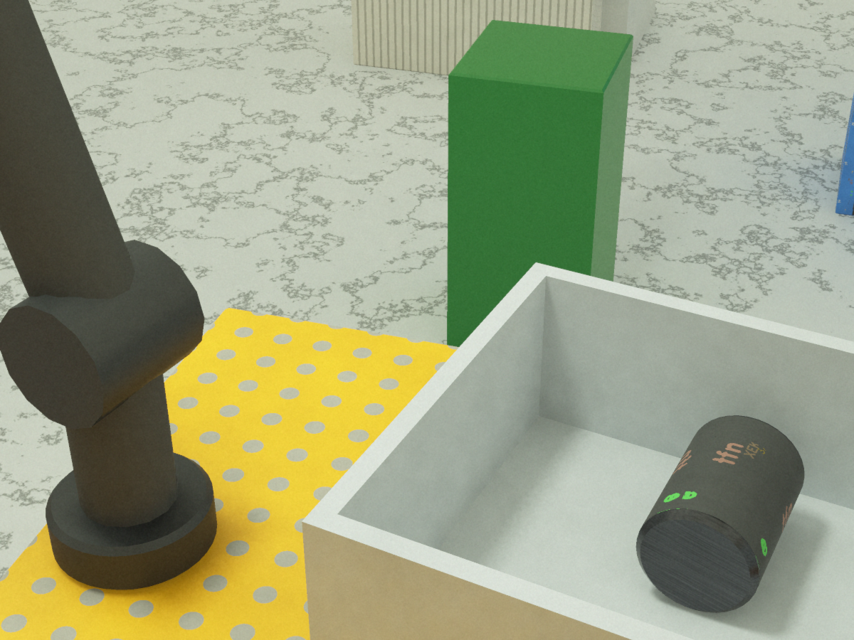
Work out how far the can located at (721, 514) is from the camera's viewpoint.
30.1 in.
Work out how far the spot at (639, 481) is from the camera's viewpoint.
35.6 in.
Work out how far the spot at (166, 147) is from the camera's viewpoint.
130.9 in.
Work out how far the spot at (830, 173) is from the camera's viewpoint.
125.5 in.
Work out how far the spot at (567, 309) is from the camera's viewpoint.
35.8 in.
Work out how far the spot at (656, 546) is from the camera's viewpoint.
31.0 in.
